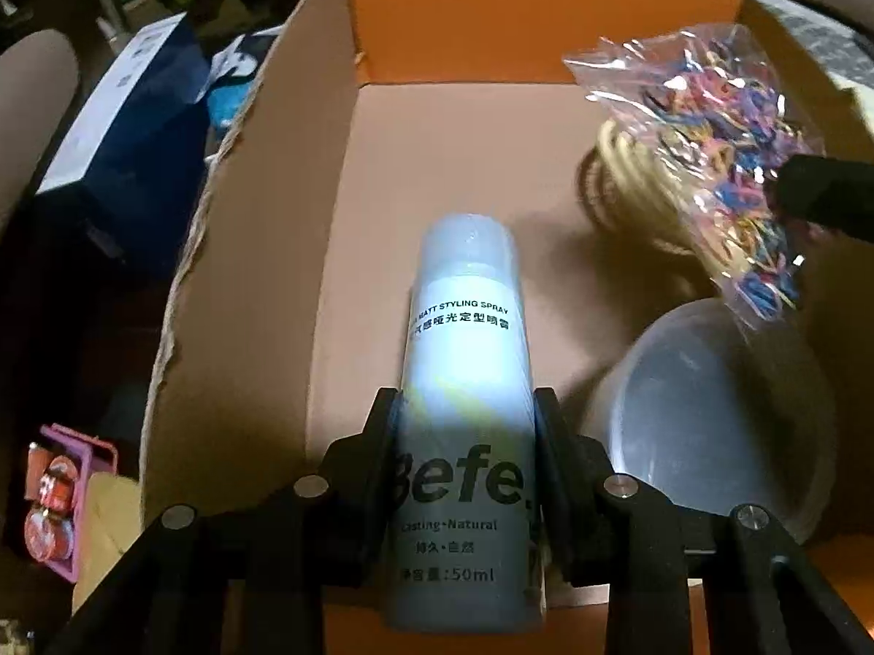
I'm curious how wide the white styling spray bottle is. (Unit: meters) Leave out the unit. 0.033
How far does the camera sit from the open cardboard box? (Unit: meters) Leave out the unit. 0.218
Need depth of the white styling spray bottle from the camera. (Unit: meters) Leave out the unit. 0.105
